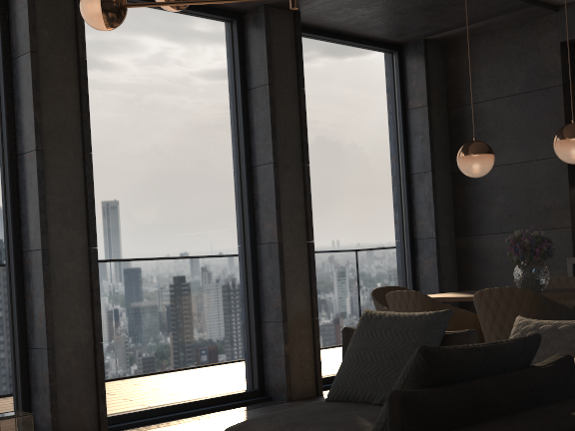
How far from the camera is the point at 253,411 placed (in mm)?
6219

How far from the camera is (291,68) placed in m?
6.93

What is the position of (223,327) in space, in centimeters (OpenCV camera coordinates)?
(-48, 84, 658)

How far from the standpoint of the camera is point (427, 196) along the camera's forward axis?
799 centimetres

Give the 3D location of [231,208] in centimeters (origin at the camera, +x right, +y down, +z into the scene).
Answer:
(-43, -5, 674)

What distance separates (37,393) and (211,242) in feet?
5.79

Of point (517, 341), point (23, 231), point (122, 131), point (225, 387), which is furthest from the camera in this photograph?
point (225, 387)

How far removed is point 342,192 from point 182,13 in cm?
205

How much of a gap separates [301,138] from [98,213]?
1.78 metres

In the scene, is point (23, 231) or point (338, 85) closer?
point (23, 231)

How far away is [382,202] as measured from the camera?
7.93m

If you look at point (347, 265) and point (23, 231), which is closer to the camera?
point (23, 231)

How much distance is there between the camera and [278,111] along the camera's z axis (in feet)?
22.3

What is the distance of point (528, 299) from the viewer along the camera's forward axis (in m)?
4.45

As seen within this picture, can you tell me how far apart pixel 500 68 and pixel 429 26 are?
2.48 ft

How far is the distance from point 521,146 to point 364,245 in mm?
1611

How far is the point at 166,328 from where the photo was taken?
624 cm

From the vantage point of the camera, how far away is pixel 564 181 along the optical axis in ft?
24.1

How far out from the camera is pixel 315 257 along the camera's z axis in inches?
287

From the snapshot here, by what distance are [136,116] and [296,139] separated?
1.31 m

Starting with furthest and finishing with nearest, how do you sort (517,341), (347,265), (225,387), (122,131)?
(347,265) > (225,387) > (122,131) > (517,341)

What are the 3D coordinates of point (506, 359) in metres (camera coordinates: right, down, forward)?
(0.60, 0.39, 2.37)
